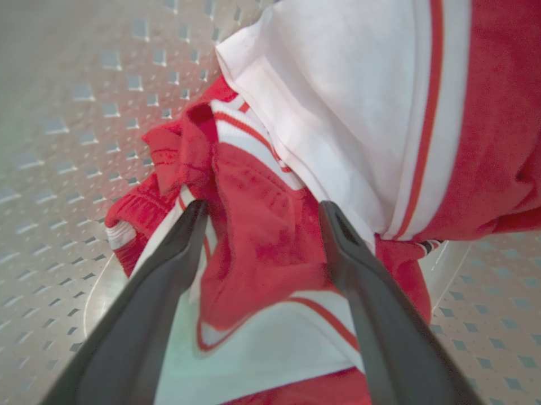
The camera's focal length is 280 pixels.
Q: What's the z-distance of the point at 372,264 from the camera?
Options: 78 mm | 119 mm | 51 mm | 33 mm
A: 78 mm
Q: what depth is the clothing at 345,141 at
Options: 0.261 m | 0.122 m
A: 0.122 m
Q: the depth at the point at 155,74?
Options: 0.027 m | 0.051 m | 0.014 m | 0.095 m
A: 0.095 m
